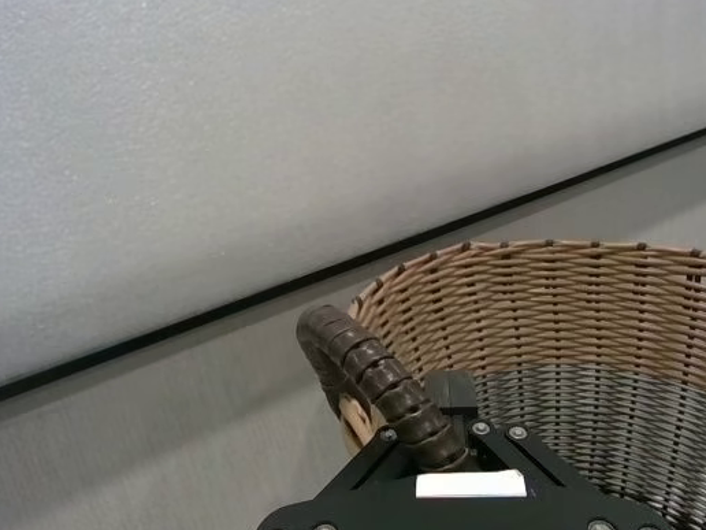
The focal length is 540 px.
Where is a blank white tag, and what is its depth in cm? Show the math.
Pixel: (508, 482)
Opposite edges: (416, 485), (524, 483)
Size in pixels = sqrt((524 - 416)^2 + (485 - 483)^2) = 108 px
Actual size ≈ 2.3 cm
Distance = focal length * actual size / size in pixels = 540 * 2.3 / 108 = 11.5 cm
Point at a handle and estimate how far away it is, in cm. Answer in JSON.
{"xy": [353, 366], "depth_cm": 13.5}
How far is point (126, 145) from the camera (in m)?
0.426
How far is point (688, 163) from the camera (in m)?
0.868
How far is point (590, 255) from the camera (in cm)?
41.9
